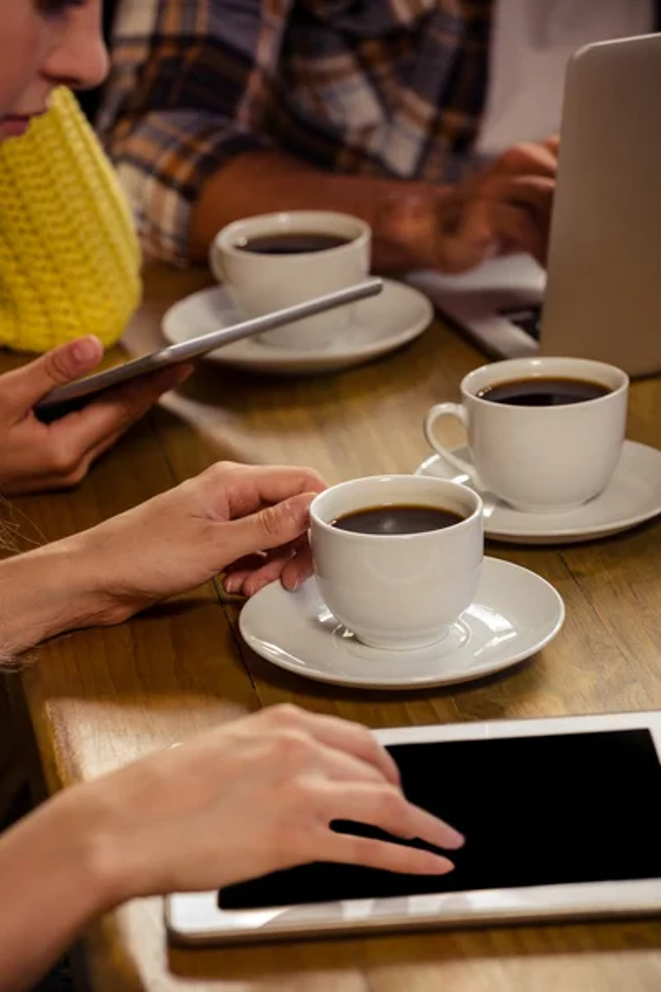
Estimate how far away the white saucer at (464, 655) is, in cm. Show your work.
Edges: (243, 641), (564, 604)
Real size ≈ 15.6 cm
Size in the image = √((564 − 243)² + (641 − 604)²) = 323 px
Focal length ≈ 2010 px
Depth = focal length × real size / size in the image = 2010 × 15.6 / 323 = 97.1 cm
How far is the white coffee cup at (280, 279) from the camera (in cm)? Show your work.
Edges: (210, 265), (370, 265)
Real size ≈ 10.6 cm
Size in the image = 370 − 210 = 160 px
Depth = focal length × real size / size in the image = 2010 × 10.6 / 160 = 133.2 cm
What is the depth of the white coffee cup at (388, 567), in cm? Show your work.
Edges: (312, 561), (482, 561)
Real size ≈ 8.0 cm
Size in the image = 482 − 312 = 170 px
Depth = focal length × real size / size in the image = 2010 × 8.0 / 170 = 94.6 cm
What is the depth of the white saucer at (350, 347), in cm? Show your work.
Edges: (163, 335), (432, 322)
Real size ≈ 18.2 cm
Size in the image = √((432 − 163)² + (335 − 322)²) = 269 px
Depth = focal length × real size / size in the image = 2010 × 18.2 / 269 = 136.0 cm
